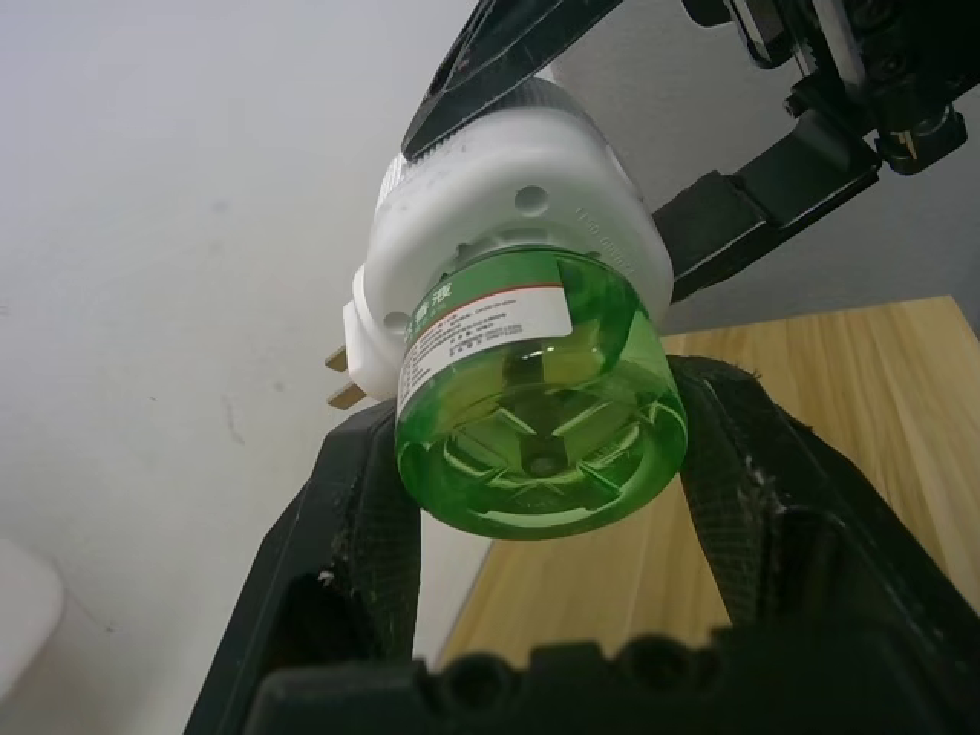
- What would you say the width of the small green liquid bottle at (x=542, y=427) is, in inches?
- 1.4 inches
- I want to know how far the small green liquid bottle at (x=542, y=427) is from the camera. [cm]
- 8.0 centimetres
